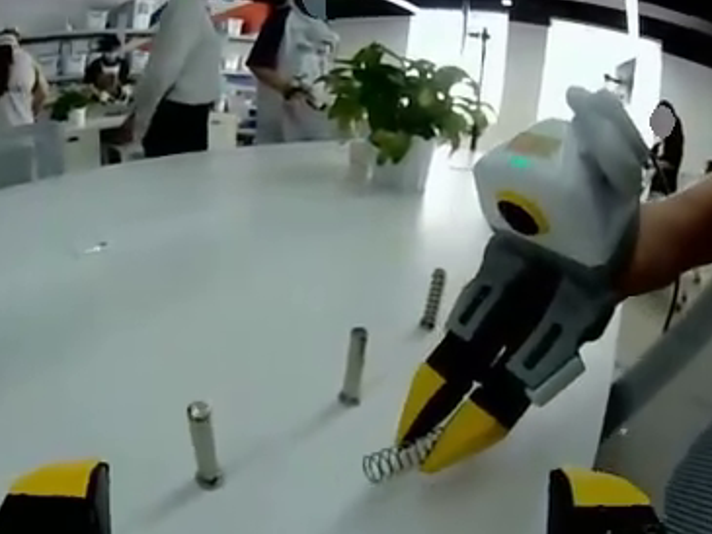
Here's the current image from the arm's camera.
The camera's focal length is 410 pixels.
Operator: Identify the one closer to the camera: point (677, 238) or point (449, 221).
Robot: point (677, 238)
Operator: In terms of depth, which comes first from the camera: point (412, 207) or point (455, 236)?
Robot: point (455, 236)
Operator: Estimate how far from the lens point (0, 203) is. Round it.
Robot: approx. 64 cm
